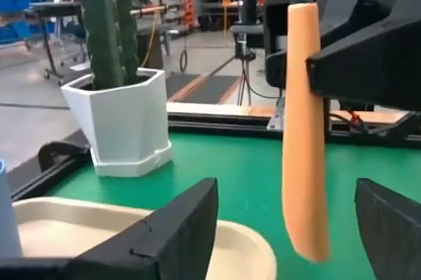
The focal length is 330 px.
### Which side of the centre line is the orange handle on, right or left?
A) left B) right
B

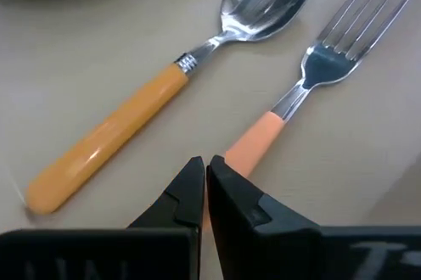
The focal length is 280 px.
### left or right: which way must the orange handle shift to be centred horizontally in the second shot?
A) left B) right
B

